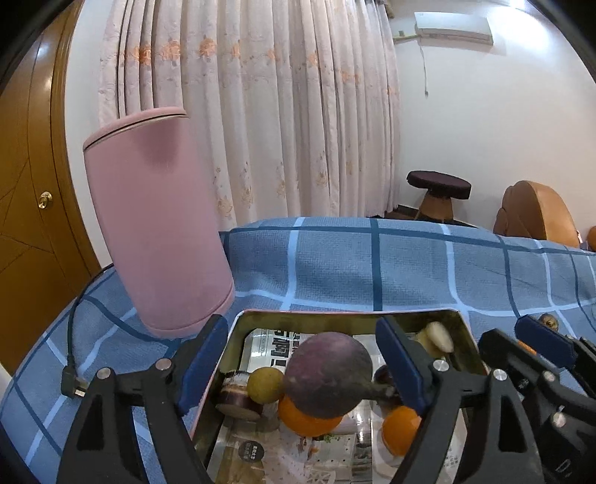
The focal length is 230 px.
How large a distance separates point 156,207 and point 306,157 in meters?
1.19

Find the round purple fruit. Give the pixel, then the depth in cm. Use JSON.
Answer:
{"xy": [328, 374], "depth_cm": 9.8}

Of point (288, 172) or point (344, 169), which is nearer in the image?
point (288, 172)

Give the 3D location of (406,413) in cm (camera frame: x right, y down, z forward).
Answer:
(7.0, 10.3, 11.2)

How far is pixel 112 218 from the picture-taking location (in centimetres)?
15.0

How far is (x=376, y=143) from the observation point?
1770 millimetres

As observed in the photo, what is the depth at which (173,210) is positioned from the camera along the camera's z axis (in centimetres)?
17.9

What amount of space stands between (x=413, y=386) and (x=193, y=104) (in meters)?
0.99

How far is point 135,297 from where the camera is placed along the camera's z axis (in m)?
0.20

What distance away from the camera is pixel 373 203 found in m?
2.02

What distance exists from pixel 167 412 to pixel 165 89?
935 millimetres

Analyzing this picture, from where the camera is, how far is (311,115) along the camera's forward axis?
1.08 meters

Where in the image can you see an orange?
[306, 419]

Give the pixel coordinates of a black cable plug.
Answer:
(71, 384)

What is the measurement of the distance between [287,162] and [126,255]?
1093mm

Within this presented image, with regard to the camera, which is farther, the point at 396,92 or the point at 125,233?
the point at 396,92

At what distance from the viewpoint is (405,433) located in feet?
0.33

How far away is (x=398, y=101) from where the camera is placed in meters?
1.77

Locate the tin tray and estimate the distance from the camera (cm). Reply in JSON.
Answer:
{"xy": [346, 315], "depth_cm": 18.9}

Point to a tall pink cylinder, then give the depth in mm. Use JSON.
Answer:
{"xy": [157, 223], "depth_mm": 171}

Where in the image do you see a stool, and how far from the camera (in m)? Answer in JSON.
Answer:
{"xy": [438, 186], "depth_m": 1.607}

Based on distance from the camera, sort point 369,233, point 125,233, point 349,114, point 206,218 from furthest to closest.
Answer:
point 349,114, point 369,233, point 206,218, point 125,233

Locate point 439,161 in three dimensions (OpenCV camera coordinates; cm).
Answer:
(147.4, -101.0, 195.2)
